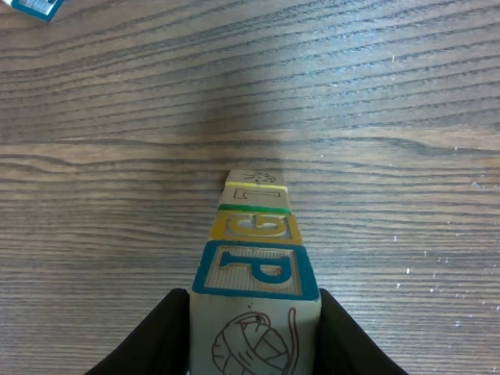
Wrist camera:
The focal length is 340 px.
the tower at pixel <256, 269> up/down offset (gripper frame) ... 14 mm up.
